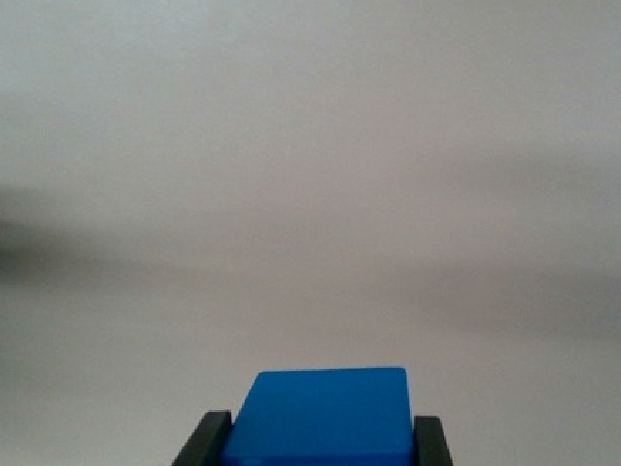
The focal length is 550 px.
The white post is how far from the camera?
Not in this picture
